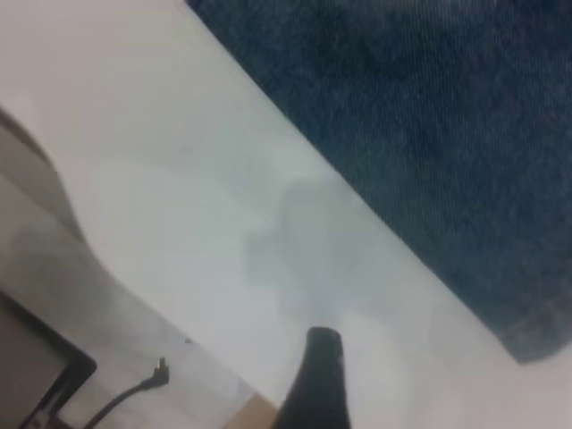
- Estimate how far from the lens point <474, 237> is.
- Looks like 203mm.
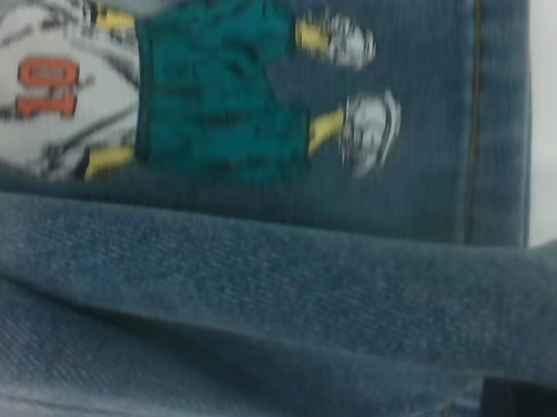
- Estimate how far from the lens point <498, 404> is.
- Looks like 103mm.
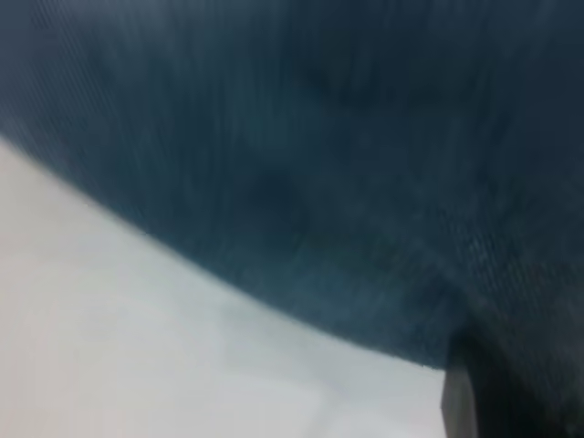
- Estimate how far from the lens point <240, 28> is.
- Looks like 121mm.
